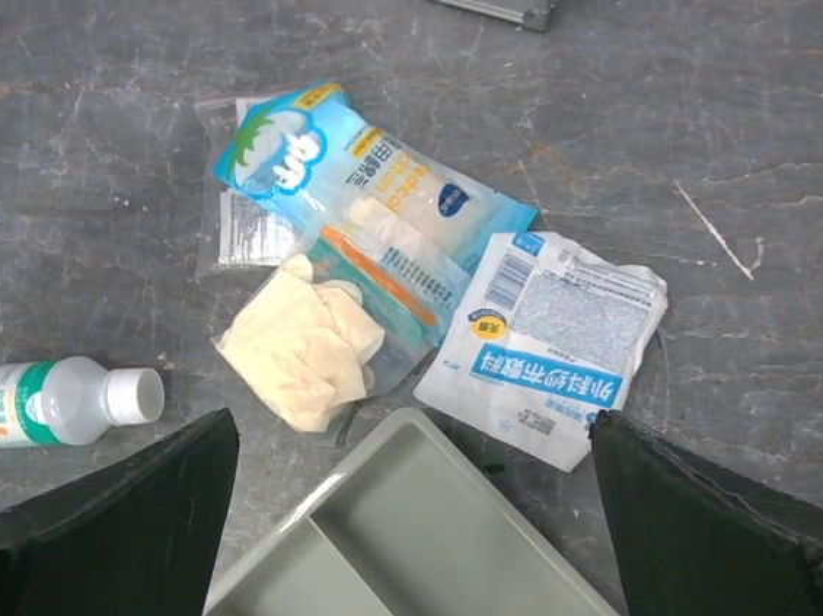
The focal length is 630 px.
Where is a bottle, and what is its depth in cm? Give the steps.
Location: (42, 404)
Opposite edges: (50, 361), (55, 444)
Span in the image = √((55 − 50)² + (444 − 361)²) = 83 px
Physical span ≈ 4.2 cm
Depth = focal length × physical span ÷ span in the image = 630 × 4.2 ÷ 83 = 31.9 cm
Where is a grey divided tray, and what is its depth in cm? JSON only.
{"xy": [402, 596], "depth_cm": 31.0}
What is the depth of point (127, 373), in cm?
32.1
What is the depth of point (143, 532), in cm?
9.9
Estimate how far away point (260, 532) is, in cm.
32.6
